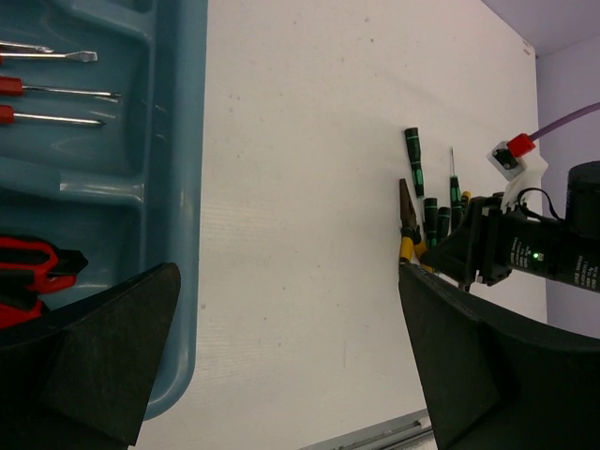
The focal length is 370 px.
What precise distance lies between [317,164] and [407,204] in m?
0.15

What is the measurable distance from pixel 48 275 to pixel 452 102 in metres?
0.59

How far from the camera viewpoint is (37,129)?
24.7 centimetres

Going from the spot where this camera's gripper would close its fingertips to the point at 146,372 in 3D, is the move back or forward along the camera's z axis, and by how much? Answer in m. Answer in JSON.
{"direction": "back", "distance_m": 0.030}

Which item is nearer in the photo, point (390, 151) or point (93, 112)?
point (93, 112)

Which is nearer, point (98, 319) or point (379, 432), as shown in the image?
point (98, 319)

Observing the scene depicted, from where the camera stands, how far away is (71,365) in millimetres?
82

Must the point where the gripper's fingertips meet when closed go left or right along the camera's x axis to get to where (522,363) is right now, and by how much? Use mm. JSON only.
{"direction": "right", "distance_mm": 46}

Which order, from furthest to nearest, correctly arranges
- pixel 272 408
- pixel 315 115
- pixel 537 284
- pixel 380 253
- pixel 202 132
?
pixel 537 284 → pixel 380 253 → pixel 315 115 → pixel 272 408 → pixel 202 132

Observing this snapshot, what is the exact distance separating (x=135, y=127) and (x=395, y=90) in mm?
362

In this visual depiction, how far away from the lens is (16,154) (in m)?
0.24

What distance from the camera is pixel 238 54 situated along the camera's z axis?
35.8 cm

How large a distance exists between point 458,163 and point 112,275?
0.52 meters

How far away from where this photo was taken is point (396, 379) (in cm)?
46.1

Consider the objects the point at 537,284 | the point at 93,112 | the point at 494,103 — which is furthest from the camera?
the point at 537,284

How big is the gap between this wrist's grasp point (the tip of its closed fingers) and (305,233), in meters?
0.24

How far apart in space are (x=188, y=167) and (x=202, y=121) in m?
0.03

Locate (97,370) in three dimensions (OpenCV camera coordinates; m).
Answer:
(-0.052, 0.035, 0.091)

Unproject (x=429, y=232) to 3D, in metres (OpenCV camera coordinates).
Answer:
(0.178, 0.003, 0.512)

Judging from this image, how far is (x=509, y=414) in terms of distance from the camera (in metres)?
0.07

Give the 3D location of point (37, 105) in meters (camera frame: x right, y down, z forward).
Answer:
(-0.181, -0.085, 0.247)

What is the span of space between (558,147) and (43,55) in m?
0.93

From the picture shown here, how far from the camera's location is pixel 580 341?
0.225 ft

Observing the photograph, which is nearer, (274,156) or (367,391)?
(274,156)

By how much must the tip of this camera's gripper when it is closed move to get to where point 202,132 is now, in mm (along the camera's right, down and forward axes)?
(-59, -79, 85)

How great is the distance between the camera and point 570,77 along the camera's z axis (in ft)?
2.63

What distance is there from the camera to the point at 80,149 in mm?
263
